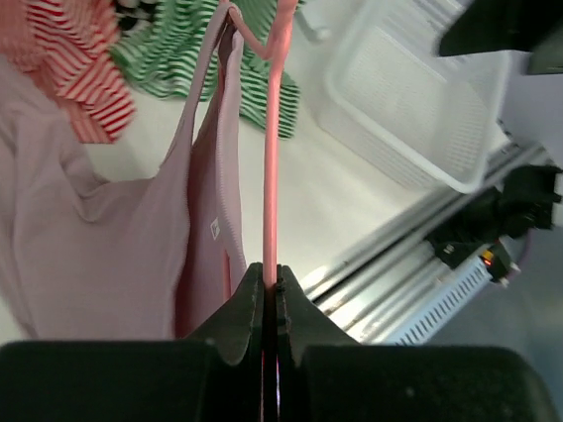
camera to pixel (398, 242) distance pls
a: 1.211 m
b: 0.281 m
c: 0.135 m
d: 0.583 m
d: 0.583 m
How far are pixel (71, 9) and pixel (527, 107) from each other?
a: 0.418 m
b: 0.213 m
c: 0.820 m
c: 0.820 m
Give the depth of pixel (71, 9) relative to the camera.
a: 1.198 m
b: 0.639 m
c: 0.341 m
d: 2.248 m
c: 0.341 m
Give me the depth of pixel (104, 148).
a: 0.084 m
b: 0.456 m
c: 0.260 m
d: 0.148 m
b: 0.456 m
Is pixel (352, 149) nearer to the camera than pixel (527, 107), or the other way round?
a: pixel (352, 149)
b: pixel (527, 107)
a: pixel (352, 149)
